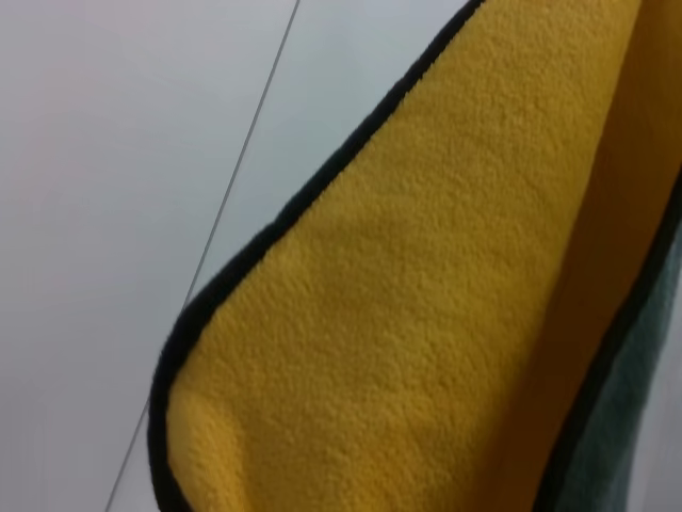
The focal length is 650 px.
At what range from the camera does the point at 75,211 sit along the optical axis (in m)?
0.468

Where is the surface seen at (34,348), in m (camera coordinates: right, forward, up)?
(-0.208, 0.456, -0.062)

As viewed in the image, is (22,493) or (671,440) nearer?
(22,493)

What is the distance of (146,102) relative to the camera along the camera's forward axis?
497 mm

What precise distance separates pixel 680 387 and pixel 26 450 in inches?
27.82

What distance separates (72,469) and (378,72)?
0.456 meters

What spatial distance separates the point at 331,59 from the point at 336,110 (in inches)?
1.87

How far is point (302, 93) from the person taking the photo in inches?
23.81

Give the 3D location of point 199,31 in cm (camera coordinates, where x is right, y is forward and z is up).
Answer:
(-10.7, 52.4, 18.2)

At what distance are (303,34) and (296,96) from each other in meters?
0.056

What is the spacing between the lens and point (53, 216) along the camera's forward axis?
457 mm

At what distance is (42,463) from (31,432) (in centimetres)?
2.5

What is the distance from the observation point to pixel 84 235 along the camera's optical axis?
1.557 ft

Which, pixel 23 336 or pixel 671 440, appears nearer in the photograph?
pixel 23 336

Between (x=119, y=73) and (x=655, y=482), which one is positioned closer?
(x=119, y=73)

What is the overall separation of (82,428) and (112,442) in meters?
0.034

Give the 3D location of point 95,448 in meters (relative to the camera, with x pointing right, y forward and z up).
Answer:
(-0.181, 0.498, -0.144)

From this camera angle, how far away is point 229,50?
54.8 centimetres

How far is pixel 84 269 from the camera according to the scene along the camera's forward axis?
1.568 feet

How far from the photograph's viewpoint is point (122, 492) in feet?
1.724

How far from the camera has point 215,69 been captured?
540 mm
